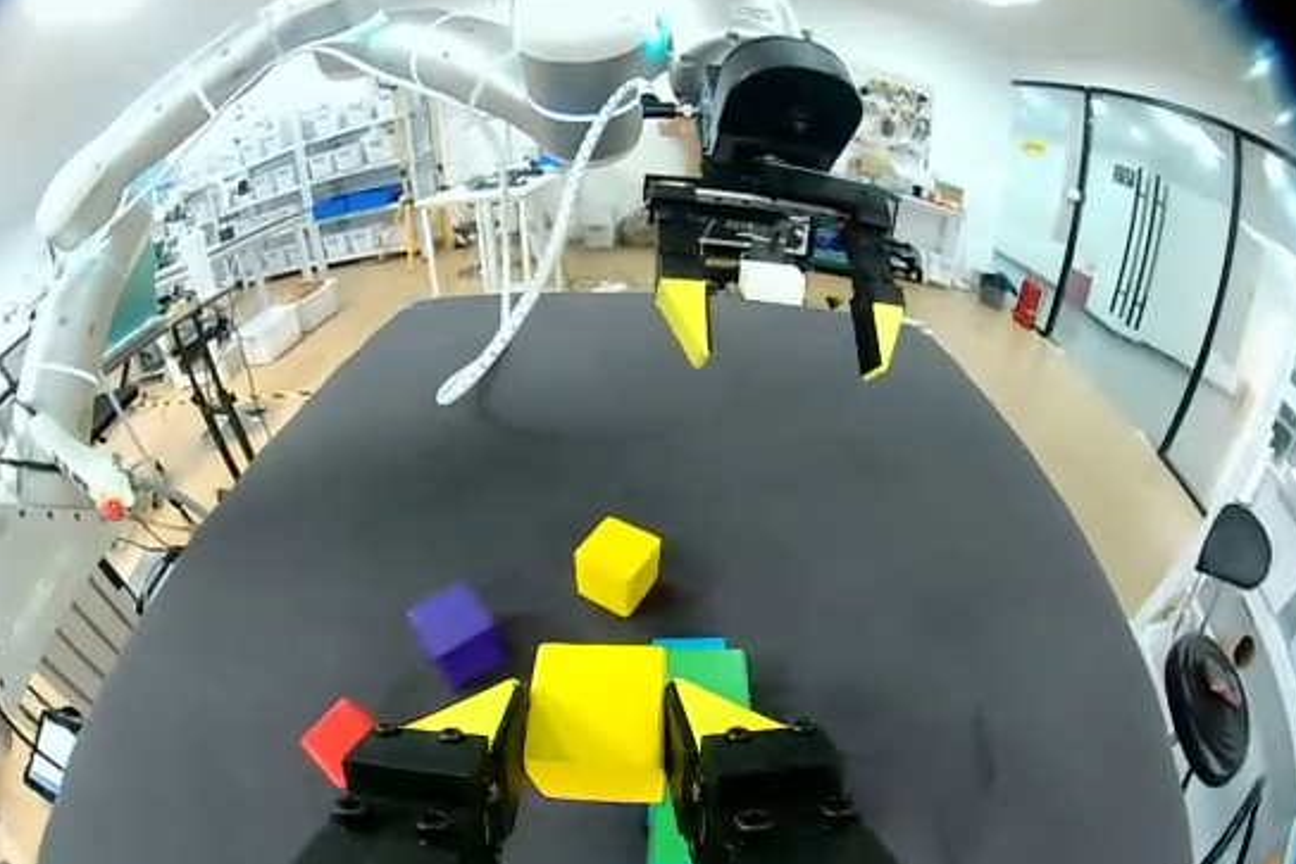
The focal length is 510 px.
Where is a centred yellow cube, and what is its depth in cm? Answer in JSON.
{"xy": [622, 555], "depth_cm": 23.1}
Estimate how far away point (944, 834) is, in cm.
14.4
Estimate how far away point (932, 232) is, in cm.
336.3
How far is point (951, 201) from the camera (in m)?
3.120
